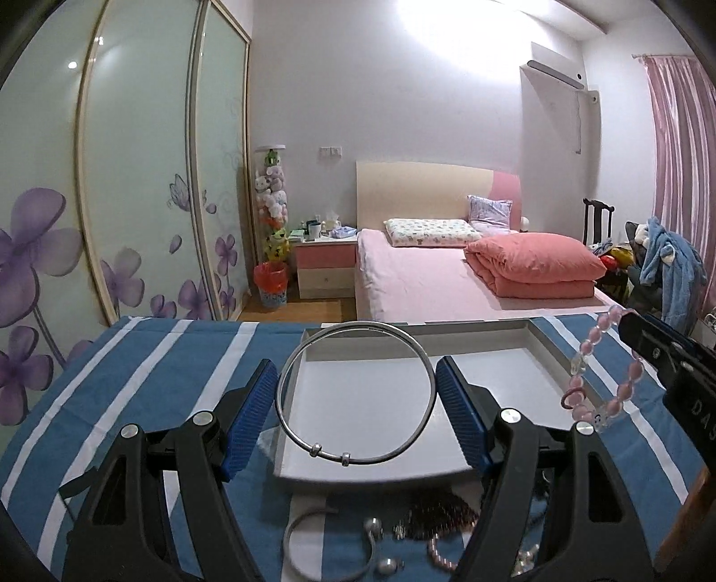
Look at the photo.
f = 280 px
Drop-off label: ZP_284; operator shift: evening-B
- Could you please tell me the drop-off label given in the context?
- ZP_284
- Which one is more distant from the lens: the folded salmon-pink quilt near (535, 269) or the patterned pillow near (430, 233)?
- The patterned pillow
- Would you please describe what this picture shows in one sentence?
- Black gripper fingers hold a silver bangle above a striped blue cloth with a white tray and jewellery on it, with a bedroom in the background.
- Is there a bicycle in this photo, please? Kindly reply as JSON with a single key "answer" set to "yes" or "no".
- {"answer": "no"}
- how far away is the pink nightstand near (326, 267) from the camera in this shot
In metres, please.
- 2.01 m
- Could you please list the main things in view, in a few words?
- Bed, pillows, quilt, nightstand, curtain, tray, bangles, bead bracelet
